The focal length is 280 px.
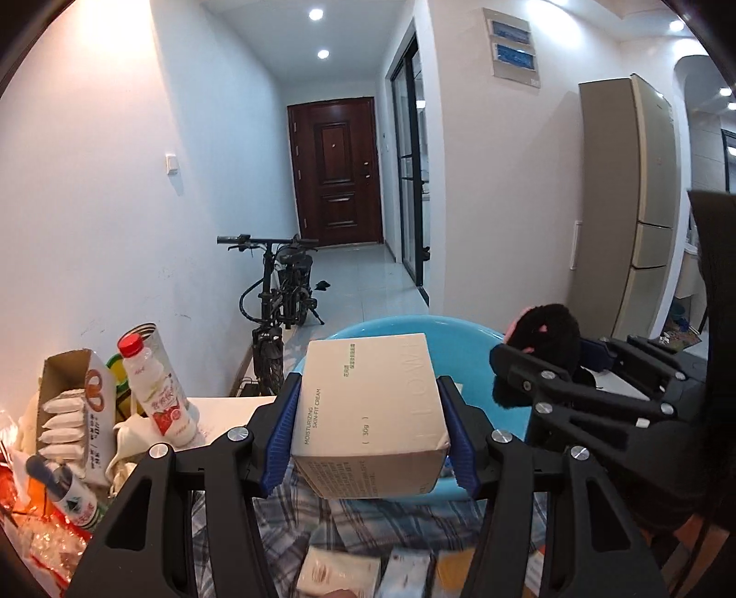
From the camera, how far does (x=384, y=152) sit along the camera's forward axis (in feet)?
10.242

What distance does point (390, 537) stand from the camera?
0.723ft

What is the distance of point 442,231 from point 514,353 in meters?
1.384

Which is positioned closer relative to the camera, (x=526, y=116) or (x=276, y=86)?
(x=526, y=116)

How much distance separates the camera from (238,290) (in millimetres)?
1678

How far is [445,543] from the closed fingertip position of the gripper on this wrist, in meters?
0.246

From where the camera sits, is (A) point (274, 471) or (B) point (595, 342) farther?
(B) point (595, 342)

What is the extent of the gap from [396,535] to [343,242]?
3.908 metres

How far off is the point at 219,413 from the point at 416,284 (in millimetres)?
2361

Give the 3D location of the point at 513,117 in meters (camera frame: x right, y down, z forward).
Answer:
(0.770, -0.996, 1.084)

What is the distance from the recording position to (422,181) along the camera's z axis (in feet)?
7.143

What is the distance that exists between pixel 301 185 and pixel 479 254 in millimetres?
2922

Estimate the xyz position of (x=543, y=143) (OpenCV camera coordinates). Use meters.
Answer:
(0.981, -0.909, 1.140)

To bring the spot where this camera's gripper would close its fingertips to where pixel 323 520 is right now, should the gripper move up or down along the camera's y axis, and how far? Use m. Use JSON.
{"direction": "down", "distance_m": 0.202}

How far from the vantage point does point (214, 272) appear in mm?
1357

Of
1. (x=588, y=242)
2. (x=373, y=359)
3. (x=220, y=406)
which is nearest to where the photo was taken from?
(x=373, y=359)

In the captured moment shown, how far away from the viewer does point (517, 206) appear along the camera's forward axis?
1.309 metres

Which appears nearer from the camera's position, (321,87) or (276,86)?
(276,86)

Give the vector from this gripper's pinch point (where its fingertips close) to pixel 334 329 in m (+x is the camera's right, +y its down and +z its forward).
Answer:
(-0.233, 0.126, 1.929)

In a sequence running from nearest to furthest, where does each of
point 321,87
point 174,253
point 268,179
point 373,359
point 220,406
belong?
point 373,359, point 220,406, point 174,253, point 268,179, point 321,87

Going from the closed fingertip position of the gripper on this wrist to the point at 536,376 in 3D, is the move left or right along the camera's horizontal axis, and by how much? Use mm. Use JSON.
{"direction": "right", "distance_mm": 80}

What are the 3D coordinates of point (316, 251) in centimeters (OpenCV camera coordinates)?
(-69.5, -77.7, 384.9)

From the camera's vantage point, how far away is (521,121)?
1090 mm

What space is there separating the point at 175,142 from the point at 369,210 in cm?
305.7

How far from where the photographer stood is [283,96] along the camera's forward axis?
9.201 ft

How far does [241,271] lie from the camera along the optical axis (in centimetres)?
173.3

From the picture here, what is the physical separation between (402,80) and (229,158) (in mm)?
1663
